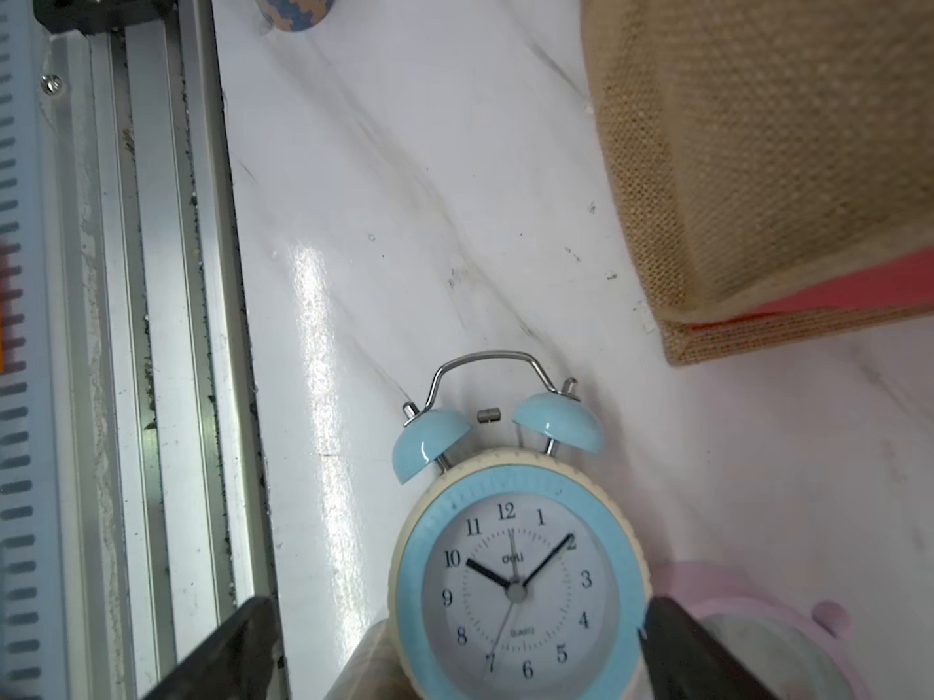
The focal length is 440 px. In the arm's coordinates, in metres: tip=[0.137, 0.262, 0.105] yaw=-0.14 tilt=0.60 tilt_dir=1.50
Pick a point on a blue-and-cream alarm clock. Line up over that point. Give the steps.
Blue-and-cream alarm clock: pixel (518, 574)
Going straight down, the gripper lands at: (467, 562)
Gap right in the image: about 0.017 m
Gap up in the image: about -0.004 m
Image right, in the arm's axes = (cos(yaw), sin(yaw)) = (cos(-0.14), sin(-0.14)) = (0.990, -0.140)
Image up, in the arm's axes = (-sin(yaw), cos(yaw)) = (0.140, 0.990)
Move = gap right * image right + gap up * image up = 0.017 * (0.990, -0.140) + (-0.004) * (0.140, 0.990) = (0.016, -0.006) m
Goal = tip + move = (0.137, 0.262) + (0.016, -0.006) = (0.153, 0.256) m
Length of the move = sqrt(0.016^2 + (-0.006)^2) = 0.017 m
Already lined up (within 0.02 m)? 0.017 < 0.02, so yes
